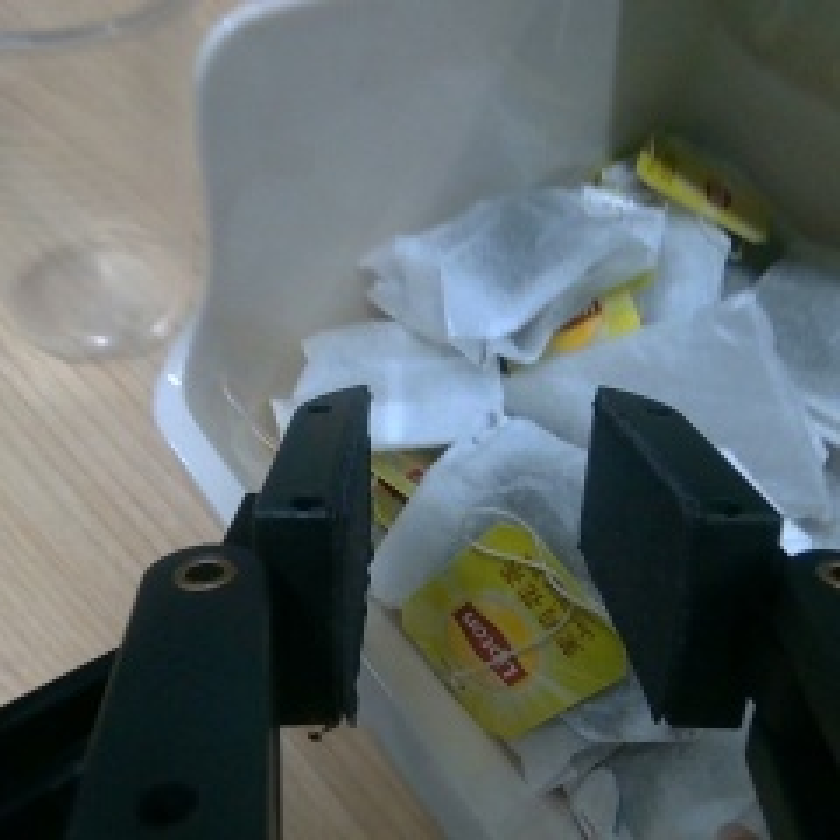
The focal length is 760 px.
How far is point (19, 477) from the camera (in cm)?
17.8
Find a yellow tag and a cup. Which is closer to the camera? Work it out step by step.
Yellow tag: pixel (512, 638), depth ≈ 13.7 cm
Cup: pixel (85, 292), depth ≈ 17.6 cm
Compare the depths: 13.7 < 17.6
Closer: yellow tag
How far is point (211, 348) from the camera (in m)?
0.136
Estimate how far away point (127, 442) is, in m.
0.188
